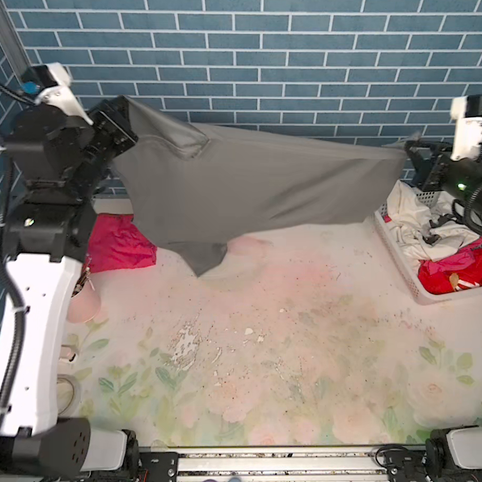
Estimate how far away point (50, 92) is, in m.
0.49
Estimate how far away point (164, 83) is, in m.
0.97
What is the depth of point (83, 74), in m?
0.96
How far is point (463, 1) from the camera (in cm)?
83.6
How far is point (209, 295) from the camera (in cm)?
102.3
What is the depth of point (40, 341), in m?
0.40
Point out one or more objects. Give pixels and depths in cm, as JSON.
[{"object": "magenta garment in basket", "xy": [445, 263], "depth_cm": 101.0}]
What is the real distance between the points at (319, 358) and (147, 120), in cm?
64.3
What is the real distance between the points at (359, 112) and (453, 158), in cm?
50.8
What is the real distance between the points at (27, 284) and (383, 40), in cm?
87.8
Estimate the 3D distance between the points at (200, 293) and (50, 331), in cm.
61.0
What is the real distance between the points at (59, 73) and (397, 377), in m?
0.87
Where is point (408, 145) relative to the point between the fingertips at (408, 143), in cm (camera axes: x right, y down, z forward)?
-0.2, 0.5, -0.6
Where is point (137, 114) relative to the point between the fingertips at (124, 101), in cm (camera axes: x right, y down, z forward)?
1.4, 1.6, 1.8
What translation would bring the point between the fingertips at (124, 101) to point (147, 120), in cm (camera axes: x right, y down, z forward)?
2.9, 2.5, 1.9
